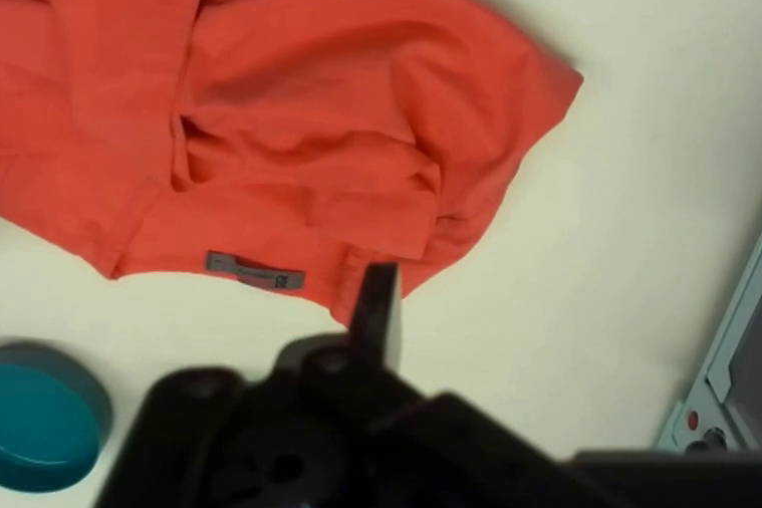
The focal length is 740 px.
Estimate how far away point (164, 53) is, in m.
0.403
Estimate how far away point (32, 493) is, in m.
0.559
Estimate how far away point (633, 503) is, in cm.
8.7
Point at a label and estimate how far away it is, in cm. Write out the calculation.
Pixel: (255, 272)
Endpoints: (205, 262), (303, 285)
Span in pixels = sqrt((303 - 205)^2 + (285 - 262)^2) = 101 px
True span ≈ 6.8 cm
Depth = focal length * true span / span in pixels = 740 * 6.8 / 101 = 49.8 cm
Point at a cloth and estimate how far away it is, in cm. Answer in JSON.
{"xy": [278, 70], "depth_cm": 41.2}
